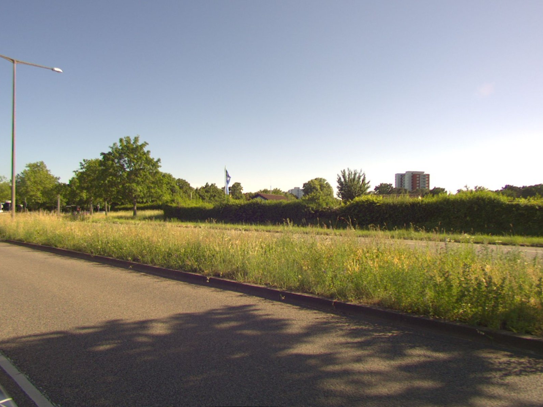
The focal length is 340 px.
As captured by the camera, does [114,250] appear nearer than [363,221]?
Yes

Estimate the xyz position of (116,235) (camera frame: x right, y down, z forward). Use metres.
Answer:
(-5.12, 1.03, 10.83)

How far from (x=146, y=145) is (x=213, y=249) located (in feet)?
155

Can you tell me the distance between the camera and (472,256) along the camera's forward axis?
6374 mm

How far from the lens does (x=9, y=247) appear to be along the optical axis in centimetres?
1386

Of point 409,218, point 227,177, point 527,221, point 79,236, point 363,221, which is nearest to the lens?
point 79,236

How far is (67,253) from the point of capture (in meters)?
11.2

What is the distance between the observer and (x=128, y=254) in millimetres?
9443

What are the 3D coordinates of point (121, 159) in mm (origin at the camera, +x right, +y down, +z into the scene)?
(-22069, -6286, 48318)

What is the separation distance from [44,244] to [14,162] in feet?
45.0

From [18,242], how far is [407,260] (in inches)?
644

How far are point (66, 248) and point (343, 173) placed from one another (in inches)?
1051

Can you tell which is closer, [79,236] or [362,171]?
[79,236]

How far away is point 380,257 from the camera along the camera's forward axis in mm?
7044

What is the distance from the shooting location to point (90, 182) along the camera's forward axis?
5546 cm

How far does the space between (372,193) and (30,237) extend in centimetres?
2898

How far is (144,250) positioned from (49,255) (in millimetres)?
4747

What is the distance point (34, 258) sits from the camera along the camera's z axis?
10.4 metres

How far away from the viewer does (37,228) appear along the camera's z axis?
16737mm

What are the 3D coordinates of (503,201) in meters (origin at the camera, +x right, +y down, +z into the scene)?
(15.06, -0.15, 23.29)

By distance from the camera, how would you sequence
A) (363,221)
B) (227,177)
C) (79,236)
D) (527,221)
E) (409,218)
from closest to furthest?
1. (79,236)
2. (527,221)
3. (409,218)
4. (363,221)
5. (227,177)

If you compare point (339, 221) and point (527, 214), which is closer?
point (527, 214)

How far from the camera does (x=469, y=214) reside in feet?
79.7
